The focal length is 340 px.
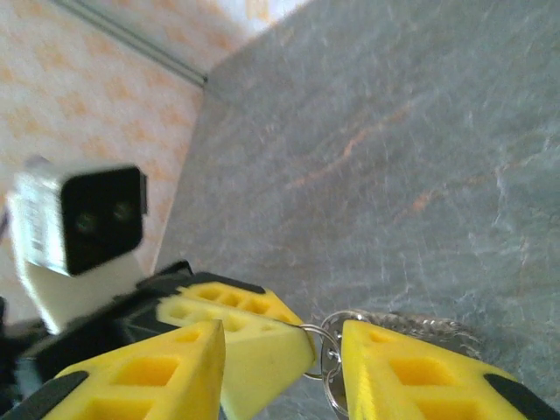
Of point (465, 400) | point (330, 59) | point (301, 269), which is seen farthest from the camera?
point (330, 59)

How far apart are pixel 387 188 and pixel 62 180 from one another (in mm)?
269

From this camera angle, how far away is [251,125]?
0.556 m

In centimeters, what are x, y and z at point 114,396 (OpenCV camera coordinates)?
(-2.9, 3.2, 5.8)

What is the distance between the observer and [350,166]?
0.367 m

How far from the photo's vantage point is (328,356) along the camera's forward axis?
0.140 meters

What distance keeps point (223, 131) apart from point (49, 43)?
15.08 inches

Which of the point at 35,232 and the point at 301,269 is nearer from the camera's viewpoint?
the point at 35,232

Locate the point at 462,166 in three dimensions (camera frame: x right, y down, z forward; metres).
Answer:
(0.145, -0.033, 0.275)

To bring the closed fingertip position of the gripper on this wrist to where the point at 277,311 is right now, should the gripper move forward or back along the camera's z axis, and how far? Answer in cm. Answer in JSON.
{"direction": "forward", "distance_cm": 4.8}

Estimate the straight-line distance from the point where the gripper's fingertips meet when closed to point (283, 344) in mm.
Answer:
34

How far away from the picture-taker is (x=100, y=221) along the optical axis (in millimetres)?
140

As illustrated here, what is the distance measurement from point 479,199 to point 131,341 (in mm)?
250

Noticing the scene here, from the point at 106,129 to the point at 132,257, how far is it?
0.645 meters

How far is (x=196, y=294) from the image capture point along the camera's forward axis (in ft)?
0.502

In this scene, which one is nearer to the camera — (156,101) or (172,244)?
(172,244)

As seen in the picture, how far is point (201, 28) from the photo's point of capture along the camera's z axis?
678 millimetres

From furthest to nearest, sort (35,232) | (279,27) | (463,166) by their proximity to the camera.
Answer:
(279,27) > (463,166) > (35,232)

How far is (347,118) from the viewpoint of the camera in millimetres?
393

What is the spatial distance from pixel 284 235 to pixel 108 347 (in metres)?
0.287

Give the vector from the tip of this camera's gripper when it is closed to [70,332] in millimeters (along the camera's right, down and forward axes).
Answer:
(-80, 11, 33)

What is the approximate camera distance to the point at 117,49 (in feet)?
2.389

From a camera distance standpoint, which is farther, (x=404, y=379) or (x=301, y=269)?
(x=301, y=269)

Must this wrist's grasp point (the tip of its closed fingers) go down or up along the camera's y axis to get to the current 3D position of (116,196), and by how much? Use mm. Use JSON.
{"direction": "up", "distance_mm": 40}

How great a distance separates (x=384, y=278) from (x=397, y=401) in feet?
0.828

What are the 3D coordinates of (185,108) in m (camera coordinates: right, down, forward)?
(-0.237, -0.239, 0.829)

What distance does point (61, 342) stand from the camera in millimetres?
122
